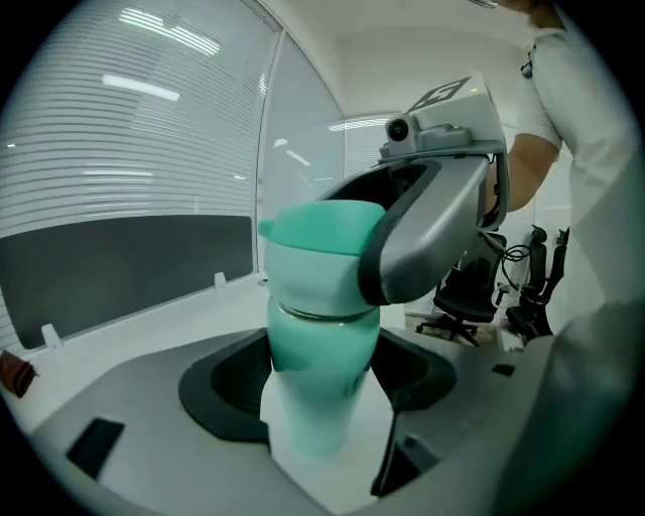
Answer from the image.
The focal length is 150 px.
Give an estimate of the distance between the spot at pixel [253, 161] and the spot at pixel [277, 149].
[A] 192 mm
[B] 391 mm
A
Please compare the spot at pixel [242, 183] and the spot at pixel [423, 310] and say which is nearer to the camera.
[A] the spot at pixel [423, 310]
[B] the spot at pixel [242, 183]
B
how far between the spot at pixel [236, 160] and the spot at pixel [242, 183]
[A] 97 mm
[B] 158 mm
A
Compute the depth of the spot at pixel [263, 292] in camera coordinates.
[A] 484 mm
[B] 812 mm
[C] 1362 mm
A
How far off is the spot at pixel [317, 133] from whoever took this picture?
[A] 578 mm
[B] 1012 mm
B
